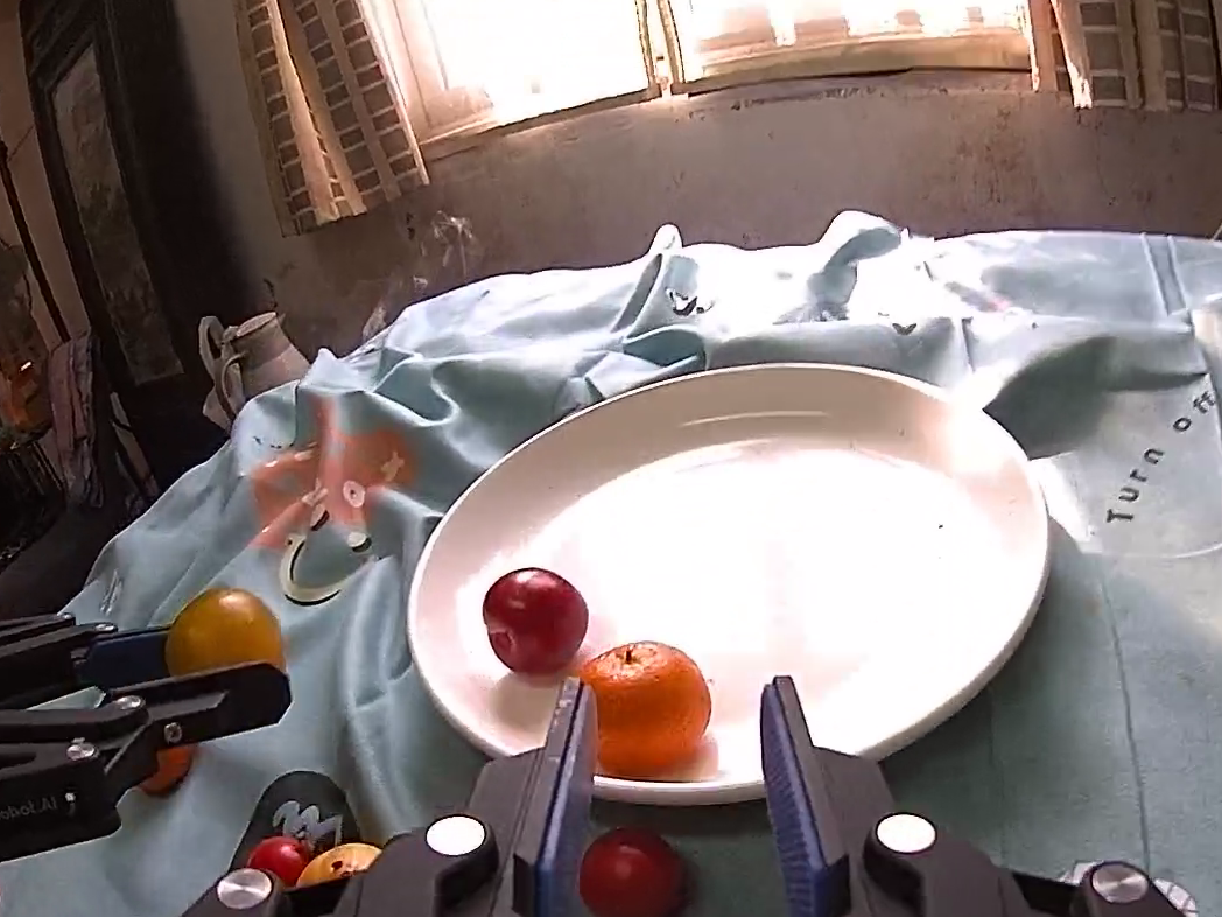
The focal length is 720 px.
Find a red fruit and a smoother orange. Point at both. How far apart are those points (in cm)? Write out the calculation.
Red fruit: at (532, 607), depth ≈ 24.9 cm
Smoother orange: at (222, 629), depth ≈ 16.9 cm
Offset across the image ≈ 7.5 cm
Depth offset = 24.9 - 16.9 = 8.0 cm
Distance = sqrt(offset across the image^2 + depth offset^2) = sqrt(7.5^2 + 8.0^2) = 11.0 cm
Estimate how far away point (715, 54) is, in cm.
89.4
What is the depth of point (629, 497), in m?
0.352
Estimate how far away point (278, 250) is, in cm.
134.5
